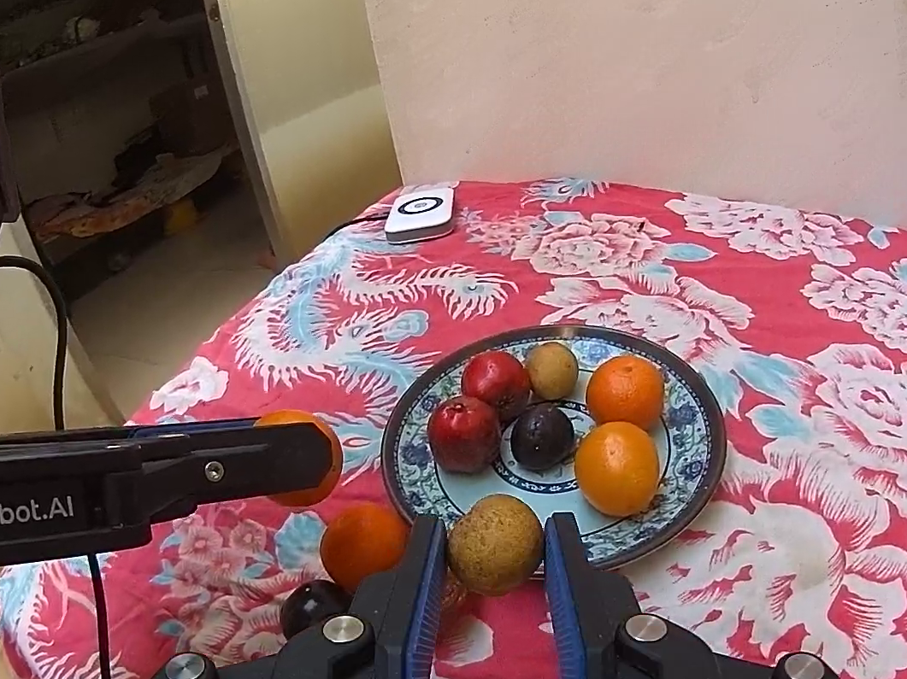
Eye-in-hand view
Please tell me the depth of the desk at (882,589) as seen from the camera. I need it in cm. Round it.
15 cm
Determine whether the brown fruit is wider than 5 cm. True or false?
false
Where along the depth axis is the plate, counting from the camera (cm)? Round it.
21 cm
